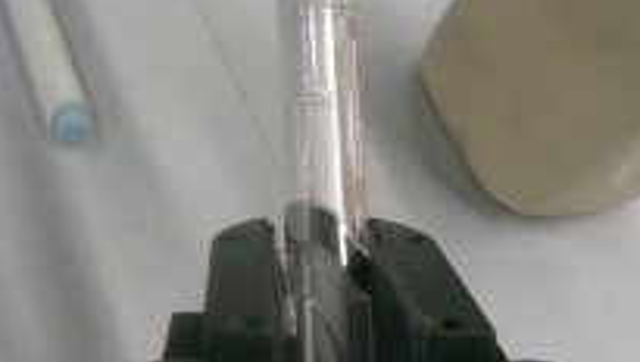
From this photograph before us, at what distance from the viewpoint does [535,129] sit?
0.691 ft

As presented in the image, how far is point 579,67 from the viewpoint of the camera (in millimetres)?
195

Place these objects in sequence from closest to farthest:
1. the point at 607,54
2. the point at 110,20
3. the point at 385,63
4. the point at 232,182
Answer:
1. the point at 607,54
2. the point at 232,182
3. the point at 110,20
4. the point at 385,63

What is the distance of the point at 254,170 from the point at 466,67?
79 millimetres

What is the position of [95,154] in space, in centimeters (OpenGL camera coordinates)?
(-6.6, 0.8, -19.5)

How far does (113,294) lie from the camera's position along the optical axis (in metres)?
0.172

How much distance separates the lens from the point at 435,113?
259 mm

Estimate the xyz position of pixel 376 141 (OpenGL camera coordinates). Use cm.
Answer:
(1.9, 1.3, -23.9)

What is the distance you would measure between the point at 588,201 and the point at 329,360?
17.6cm

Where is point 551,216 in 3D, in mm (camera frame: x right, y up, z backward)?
(81, -13, -249)

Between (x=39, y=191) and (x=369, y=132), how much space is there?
11.3 centimetres

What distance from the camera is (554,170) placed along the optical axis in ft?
0.701

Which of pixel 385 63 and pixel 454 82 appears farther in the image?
pixel 385 63

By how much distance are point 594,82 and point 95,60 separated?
5.81 inches

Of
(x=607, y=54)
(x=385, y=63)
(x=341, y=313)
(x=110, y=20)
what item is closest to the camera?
(x=341, y=313)

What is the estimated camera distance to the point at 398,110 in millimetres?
253

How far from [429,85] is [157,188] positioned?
0.357ft

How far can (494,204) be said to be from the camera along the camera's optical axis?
0.794 feet

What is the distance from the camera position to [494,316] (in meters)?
0.213

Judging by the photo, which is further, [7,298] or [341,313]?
[7,298]

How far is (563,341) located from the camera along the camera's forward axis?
0.217 metres

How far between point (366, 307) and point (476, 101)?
0.162m
